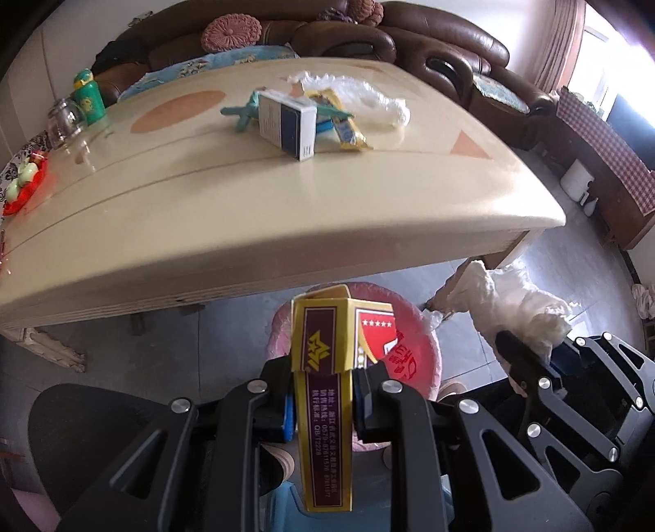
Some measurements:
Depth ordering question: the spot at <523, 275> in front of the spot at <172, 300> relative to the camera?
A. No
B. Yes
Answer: B.
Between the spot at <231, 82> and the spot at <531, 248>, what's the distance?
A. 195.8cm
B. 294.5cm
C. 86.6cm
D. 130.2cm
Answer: D.
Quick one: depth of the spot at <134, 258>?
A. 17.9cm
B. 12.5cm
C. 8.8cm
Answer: A.
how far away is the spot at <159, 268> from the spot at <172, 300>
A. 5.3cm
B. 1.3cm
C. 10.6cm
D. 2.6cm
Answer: A.
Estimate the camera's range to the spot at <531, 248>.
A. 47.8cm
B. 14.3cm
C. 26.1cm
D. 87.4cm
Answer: D.
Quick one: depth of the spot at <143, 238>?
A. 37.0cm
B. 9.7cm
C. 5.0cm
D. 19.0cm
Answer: D.
